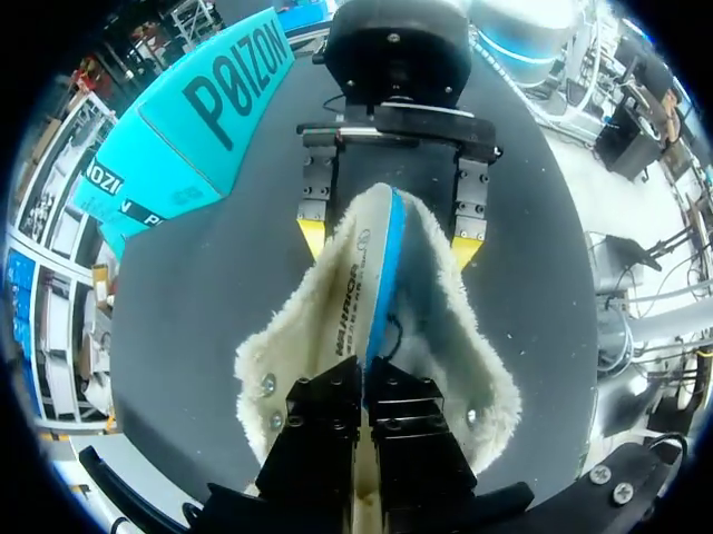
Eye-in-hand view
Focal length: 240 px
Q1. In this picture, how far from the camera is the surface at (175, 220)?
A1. Approximately 23.6 centimetres.

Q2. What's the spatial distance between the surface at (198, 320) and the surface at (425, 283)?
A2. Approximately 21.2 centimetres.

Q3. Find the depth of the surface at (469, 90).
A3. Approximately 22.8 centimetres.

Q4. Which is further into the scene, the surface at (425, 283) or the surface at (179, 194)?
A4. The surface at (179, 194).

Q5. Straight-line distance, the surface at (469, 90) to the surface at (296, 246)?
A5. Approximately 31.1 centimetres.

